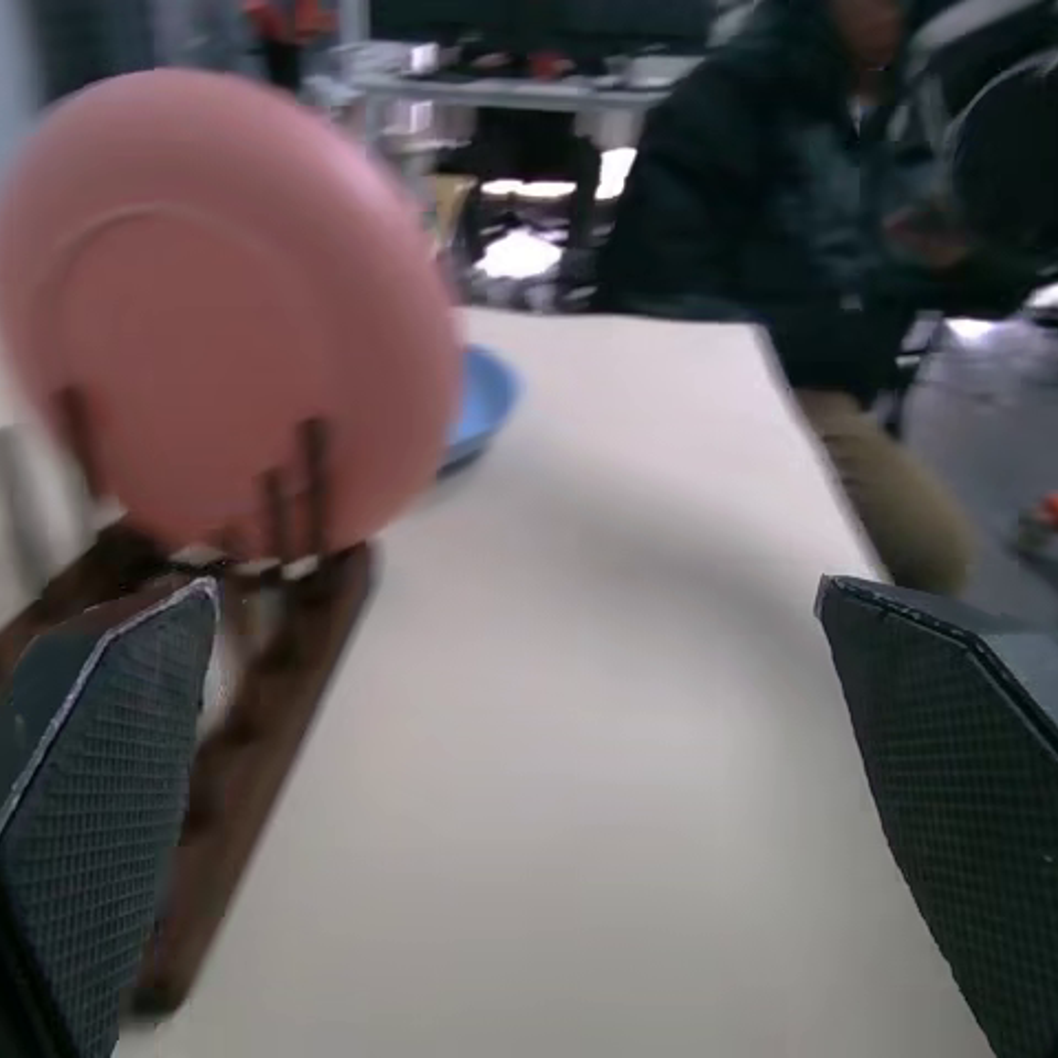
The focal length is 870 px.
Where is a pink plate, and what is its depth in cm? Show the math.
Location: (208, 265)
Opposite edges: (54, 110), (401, 507)
Span in pixels = √((401 - 54)² + (507 - 110)²) = 527 px
Actual span ≈ 18.1 cm
Depth = focal length × actual span / span in pixels = 870 × 18.1 / 527 = 29.9 cm
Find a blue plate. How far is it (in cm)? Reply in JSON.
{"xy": [492, 386], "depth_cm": 51.6}
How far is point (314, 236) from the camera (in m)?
0.28
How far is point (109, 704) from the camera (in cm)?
7.4
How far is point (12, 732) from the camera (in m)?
0.07
